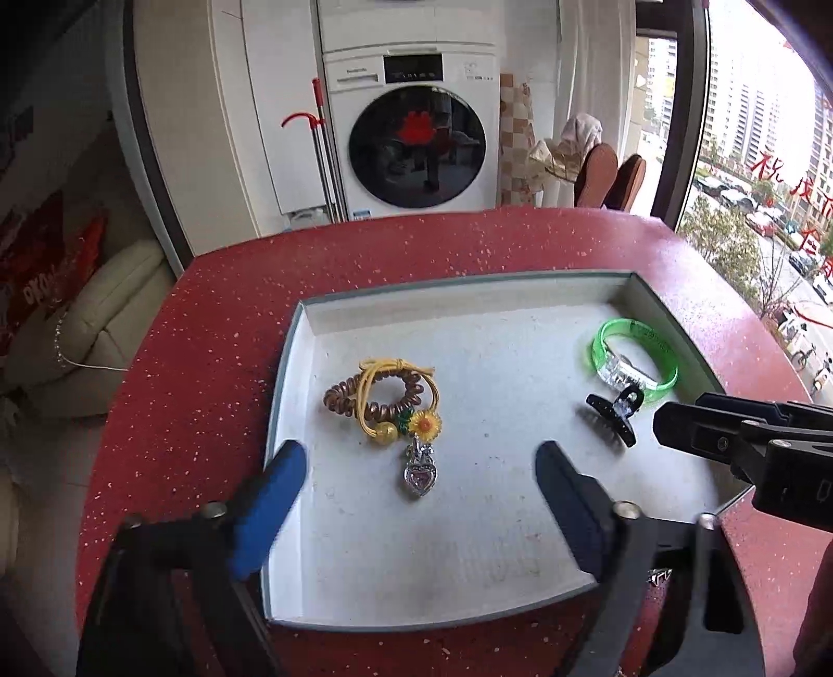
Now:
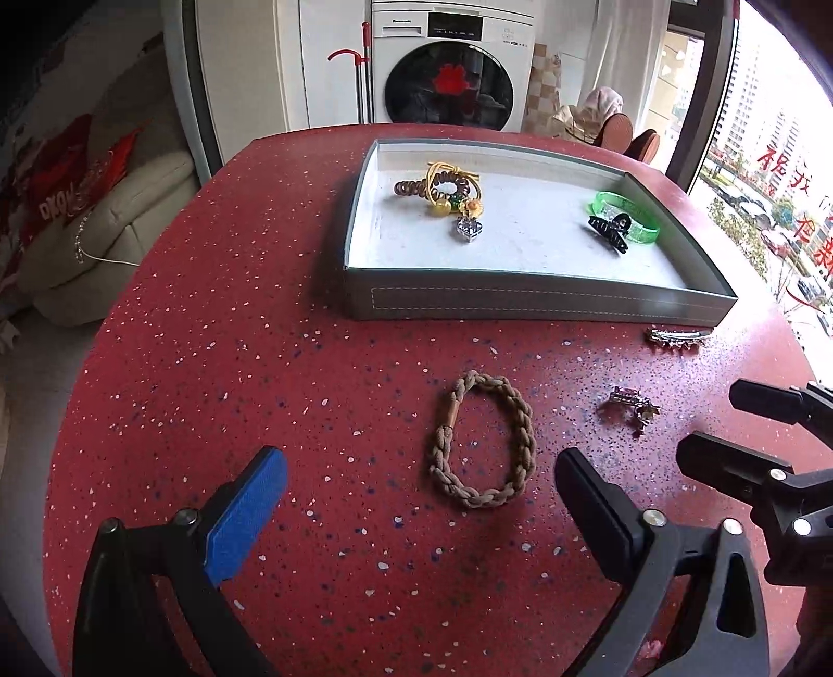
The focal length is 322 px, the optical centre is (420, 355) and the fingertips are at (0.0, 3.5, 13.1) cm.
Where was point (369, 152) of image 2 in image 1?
[295, 319]
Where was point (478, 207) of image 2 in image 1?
[433, 423]
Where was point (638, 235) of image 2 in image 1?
[649, 398]
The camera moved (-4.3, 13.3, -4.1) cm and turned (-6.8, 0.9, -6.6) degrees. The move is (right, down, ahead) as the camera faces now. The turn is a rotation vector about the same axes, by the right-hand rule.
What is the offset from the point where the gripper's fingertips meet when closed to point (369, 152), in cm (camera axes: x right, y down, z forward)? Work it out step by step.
Same point in image 1: (295, 319)
Lens distortion: too large to triangulate
Estimated depth ≈ 23.9 cm
Right of the camera ≈ -4.4 cm
Down from the camera ≈ -17.8 cm
Offset = (right, down, depth) − fingertips = (-4.4, -17.8, 23.9) − (0.0, 3.5, 13.1) = (-4.4, -21.3, 10.8) cm
Is that point where the fingertips would close? no
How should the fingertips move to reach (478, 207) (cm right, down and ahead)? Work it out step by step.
Same point in image 1: (433, 423)
Lens distortion: too large to triangulate
Estimated depth ≈ 22.9 cm
Right of the camera ≈ 4.5 cm
Down from the camera ≈ -11.6 cm
Offset = (right, down, depth) − fingertips = (4.5, -11.6, 22.9) − (0.0, 3.5, 13.1) = (4.5, -15.1, 9.8) cm
Is that point where the fingertips would close? no
